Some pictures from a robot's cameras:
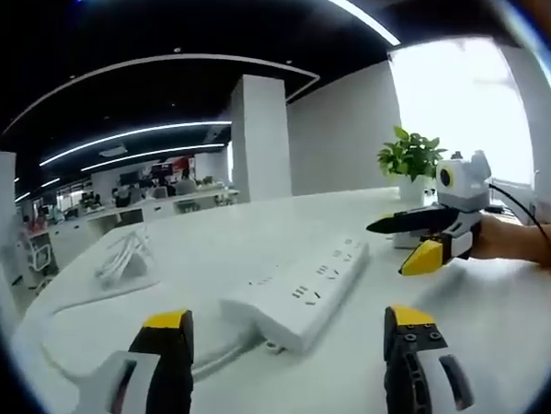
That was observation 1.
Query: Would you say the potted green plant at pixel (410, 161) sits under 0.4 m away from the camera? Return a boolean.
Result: False
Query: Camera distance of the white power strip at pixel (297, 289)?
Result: 0.16 m.
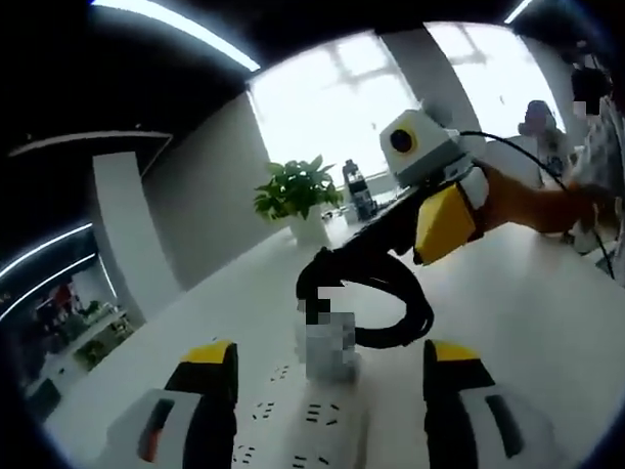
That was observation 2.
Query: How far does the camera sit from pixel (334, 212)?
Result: 1.32 m.
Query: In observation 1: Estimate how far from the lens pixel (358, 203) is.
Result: 0.76 m.
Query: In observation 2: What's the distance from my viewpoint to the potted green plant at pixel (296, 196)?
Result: 0.80 m.
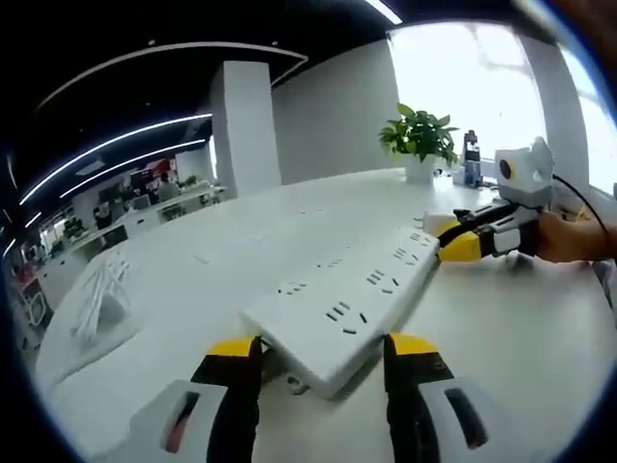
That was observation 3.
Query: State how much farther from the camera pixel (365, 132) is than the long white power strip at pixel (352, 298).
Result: 2.13 m.
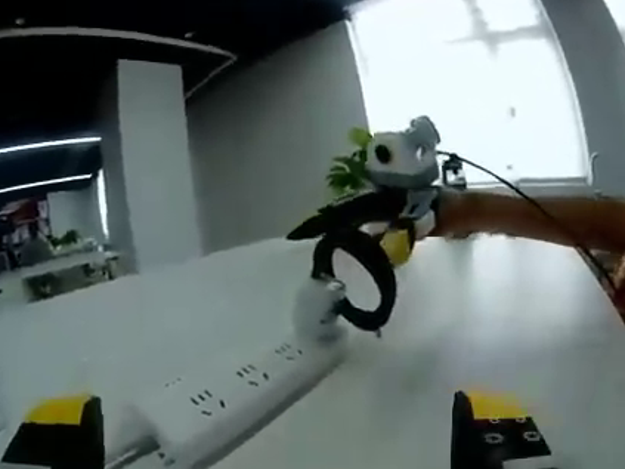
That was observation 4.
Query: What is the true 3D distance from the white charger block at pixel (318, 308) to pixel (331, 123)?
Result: 2.53 m.
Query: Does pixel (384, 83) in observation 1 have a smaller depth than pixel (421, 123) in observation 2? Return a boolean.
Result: False
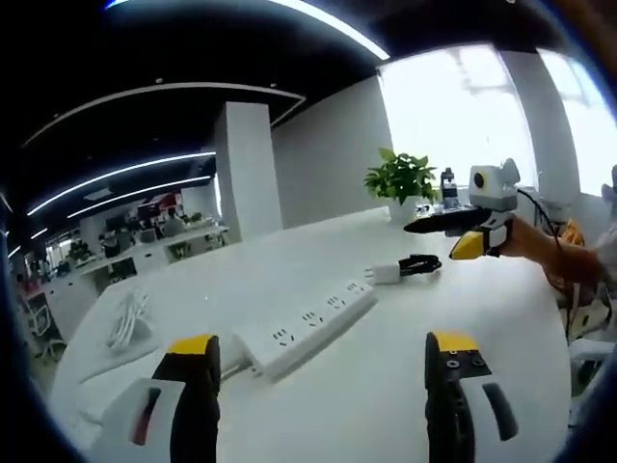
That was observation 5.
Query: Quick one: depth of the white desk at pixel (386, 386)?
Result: 0.15 m.
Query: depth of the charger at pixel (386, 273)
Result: 0.35 m.
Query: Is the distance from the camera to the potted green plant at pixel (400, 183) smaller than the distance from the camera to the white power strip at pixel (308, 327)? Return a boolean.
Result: False
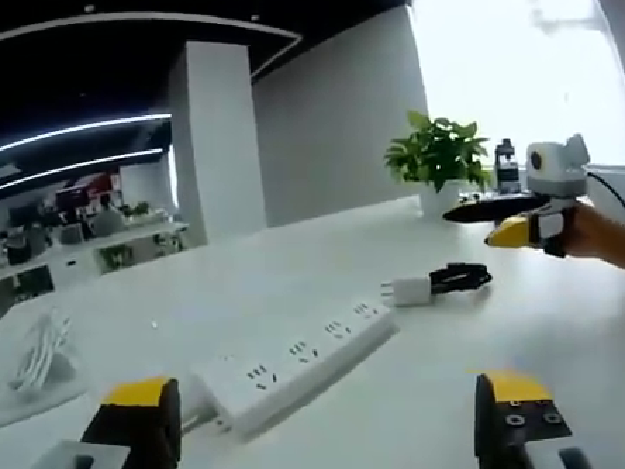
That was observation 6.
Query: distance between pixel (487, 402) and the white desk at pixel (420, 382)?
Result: 0.15 m.
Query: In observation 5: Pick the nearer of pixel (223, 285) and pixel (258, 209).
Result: Pixel (223, 285).
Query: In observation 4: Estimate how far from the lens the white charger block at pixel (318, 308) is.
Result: 0.27 m.
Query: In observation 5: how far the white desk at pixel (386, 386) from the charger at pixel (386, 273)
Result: 0.23 m.
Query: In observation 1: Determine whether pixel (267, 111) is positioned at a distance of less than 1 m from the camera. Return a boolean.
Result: False
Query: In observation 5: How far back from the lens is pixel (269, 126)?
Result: 2.76 m.
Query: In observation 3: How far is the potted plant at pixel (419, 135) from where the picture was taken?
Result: 0.68 m.
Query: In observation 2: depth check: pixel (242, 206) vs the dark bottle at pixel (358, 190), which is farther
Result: Pixel (242, 206).
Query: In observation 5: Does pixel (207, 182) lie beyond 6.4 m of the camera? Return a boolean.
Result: False
